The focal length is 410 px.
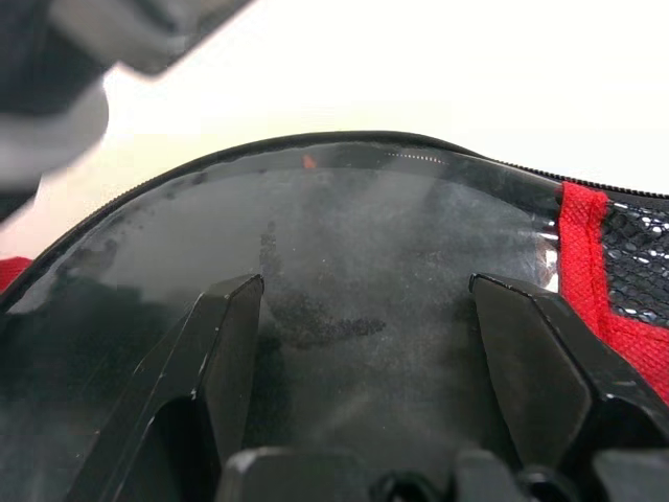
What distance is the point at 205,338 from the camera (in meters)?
0.068

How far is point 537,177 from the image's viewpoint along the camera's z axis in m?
0.124

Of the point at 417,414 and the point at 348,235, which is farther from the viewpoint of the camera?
the point at 348,235

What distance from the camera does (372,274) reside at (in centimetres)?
11.8

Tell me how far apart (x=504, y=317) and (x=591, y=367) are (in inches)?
1.05

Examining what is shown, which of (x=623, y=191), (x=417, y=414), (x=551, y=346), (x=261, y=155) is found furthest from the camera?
(x=261, y=155)

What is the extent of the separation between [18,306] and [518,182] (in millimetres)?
156

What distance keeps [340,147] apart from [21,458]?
124 millimetres

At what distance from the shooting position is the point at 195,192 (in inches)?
5.67

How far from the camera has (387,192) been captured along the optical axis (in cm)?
13.4

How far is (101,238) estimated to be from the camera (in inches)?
5.35

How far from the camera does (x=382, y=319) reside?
10.9 centimetres

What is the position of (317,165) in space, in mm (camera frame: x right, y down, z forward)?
(-6, -31, 144)

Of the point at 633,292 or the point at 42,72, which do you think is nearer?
the point at 42,72

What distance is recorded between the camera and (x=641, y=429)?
0.190ft

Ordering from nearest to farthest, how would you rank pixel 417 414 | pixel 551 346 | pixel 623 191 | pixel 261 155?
pixel 551 346 < pixel 417 414 < pixel 623 191 < pixel 261 155

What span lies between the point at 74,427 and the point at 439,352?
3.55 inches

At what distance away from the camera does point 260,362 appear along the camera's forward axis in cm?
10.5

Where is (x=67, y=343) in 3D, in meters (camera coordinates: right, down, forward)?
(-0.075, 0.025, 0.114)

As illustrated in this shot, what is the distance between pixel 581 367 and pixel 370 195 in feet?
0.277

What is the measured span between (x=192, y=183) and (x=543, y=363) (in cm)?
12.3

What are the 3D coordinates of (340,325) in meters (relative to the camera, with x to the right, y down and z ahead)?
(0.001, 0.019, 0.109)

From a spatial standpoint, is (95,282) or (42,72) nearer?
(42,72)
